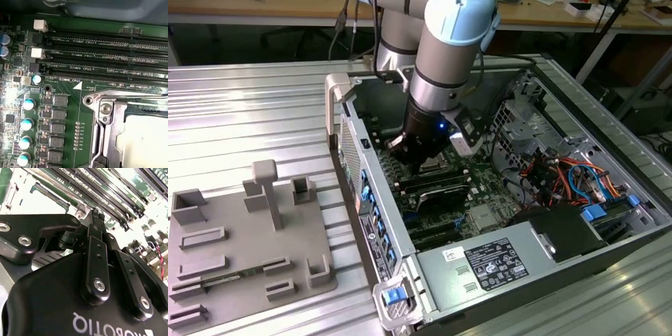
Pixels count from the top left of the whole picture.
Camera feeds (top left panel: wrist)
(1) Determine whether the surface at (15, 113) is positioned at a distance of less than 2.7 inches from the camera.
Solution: No
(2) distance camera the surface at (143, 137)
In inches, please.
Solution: 6.6
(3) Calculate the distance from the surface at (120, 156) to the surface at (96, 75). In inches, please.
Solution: 2.5
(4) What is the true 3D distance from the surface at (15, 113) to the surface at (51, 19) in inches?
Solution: 3.1
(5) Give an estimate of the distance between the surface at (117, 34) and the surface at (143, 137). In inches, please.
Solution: 3.1
